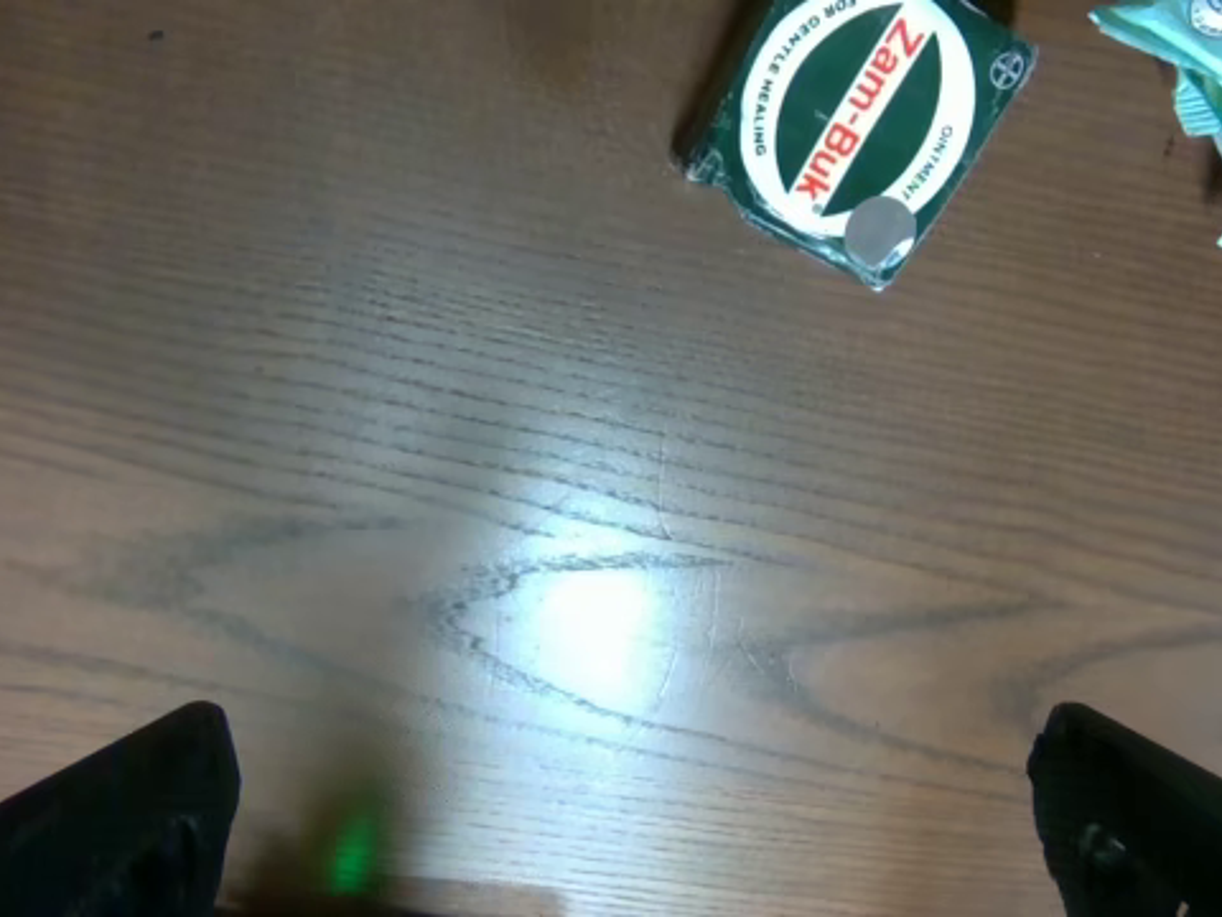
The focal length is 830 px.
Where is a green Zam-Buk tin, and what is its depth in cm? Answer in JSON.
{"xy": [871, 85], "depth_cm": 18.7}
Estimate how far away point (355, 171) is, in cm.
21.6
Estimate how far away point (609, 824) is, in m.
0.32
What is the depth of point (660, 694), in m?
0.30
